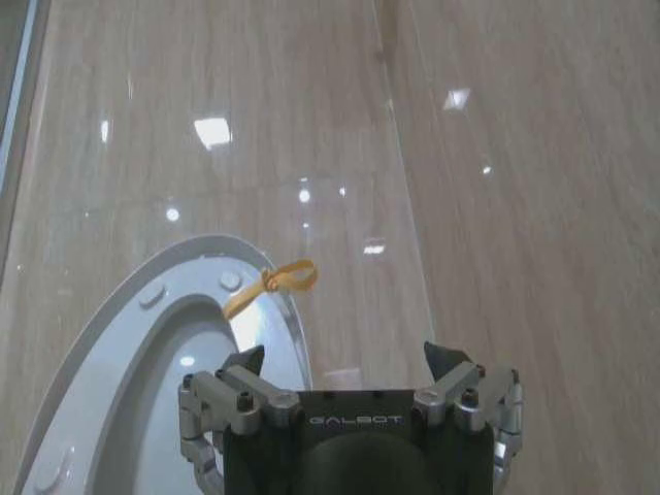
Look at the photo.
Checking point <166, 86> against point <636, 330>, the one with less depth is point <636, 330>.
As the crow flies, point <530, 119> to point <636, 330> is 204 millimetres.
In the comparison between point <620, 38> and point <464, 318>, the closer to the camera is point <620, 38>.
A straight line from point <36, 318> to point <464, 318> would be 957 millimetres long.
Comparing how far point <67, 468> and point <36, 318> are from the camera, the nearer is point <67, 468>.
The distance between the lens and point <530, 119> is 387 millimetres.
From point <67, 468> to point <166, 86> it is 838 millimetres.
